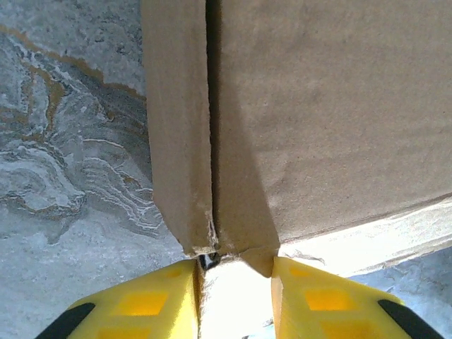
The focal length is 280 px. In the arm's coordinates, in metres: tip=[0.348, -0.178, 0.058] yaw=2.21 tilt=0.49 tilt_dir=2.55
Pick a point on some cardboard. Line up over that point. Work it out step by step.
Cardboard: pixel (300, 114)
Going straight down, the gripper lands at: (233, 274)
Error right in the image ≈ 0.018 m
Error up in the image ≈ 0.053 m
Image right, in the arm's axes = (cos(yaw), sin(yaw)) = (cos(2.21), sin(2.21)) = (-0.597, 0.803)
Image up, in the arm's axes = (-sin(yaw), cos(yaw)) = (-0.803, -0.597)
Move = error right × image right + error up × image up = 0.018 × (-0.597, 0.803) + 0.053 × (-0.803, -0.597) = (-0.053, -0.017) m
Target = tip + move = (0.348, -0.178) + (-0.053, -0.017) = (0.295, -0.195) m
Length of the move = √((-0.053)² + (-0.017)²) = 0.056 m
Lined up to begin with (within 0.02 m)? 0.056 ≥ 0.02, so no
